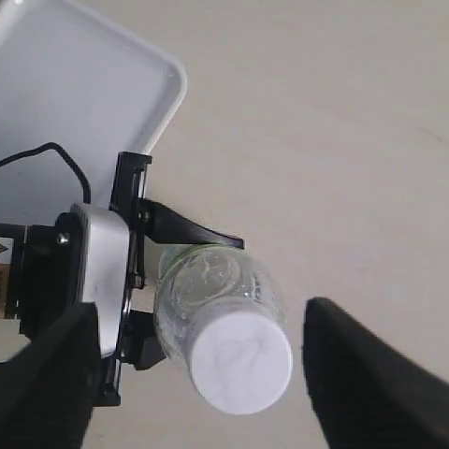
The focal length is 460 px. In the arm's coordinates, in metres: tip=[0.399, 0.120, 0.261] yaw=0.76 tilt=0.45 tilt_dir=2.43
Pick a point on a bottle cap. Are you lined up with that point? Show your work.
Bottle cap: at (239, 357)
Going straight down, the gripper lands at: (203, 305)
Error right in the image ≈ 0.013 m
Error up in the image ≈ -0.017 m
Image right, in the arm's axes = (cos(yaw), sin(yaw)) = (cos(0.76), sin(0.76)) = (0.725, 0.689)
Image up, in the arm's axes = (-sin(yaw), cos(yaw)) = (-0.689, 0.725)
Move = error right × image right + error up × image up = 0.013 × (0.725, 0.689) + (-0.017) × (-0.689, 0.725) = (0.021, -0.003) m
Target = tip + move = (0.399, 0.120) + (0.021, -0.003) = (0.420, 0.117) m
Distance to move = √(0.021² + (-0.003)²) = 0.021 m
Lined up (within 0.02 m)? 0.021 ≥ 0.02, so no
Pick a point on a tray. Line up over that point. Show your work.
Tray: at (49, 72)
Going straight down, the gripper lands at: (203, 305)
Error right in the image ≈ -0.145 m
Error up in the image ≈ 0.178 m
Image right, in the arm's axes = (cos(yaw), sin(yaw)) = (cos(0.76), sin(0.76)) = (0.725, 0.689)
Image up, in the arm's axes = (-sin(yaw), cos(yaw)) = (-0.689, 0.725)
Move = error right × image right + error up × image up = -0.145 × (0.725, 0.689) + 0.178 × (-0.689, 0.725) = (-0.228, 0.029) m
Target = tip + move = (0.399, 0.120) + (-0.228, 0.029) = (0.171, 0.149) m
Distance to move = √((-0.228)² + 0.029²) = 0.230 m
Lined up already (within 0.02 m)? 0.230 ≥ 0.02, so no
